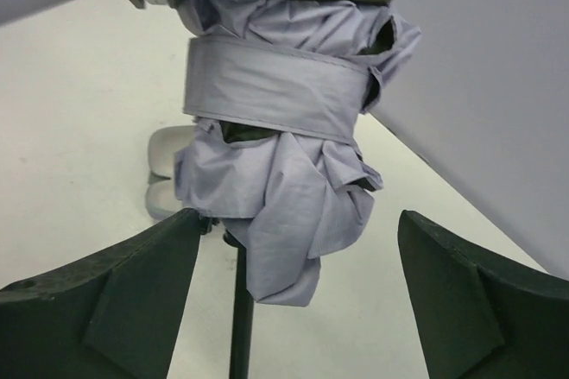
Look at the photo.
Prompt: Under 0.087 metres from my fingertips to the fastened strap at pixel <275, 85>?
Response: yes

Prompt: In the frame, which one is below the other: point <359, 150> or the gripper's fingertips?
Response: the gripper's fingertips

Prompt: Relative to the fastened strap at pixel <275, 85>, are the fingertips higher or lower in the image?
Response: lower

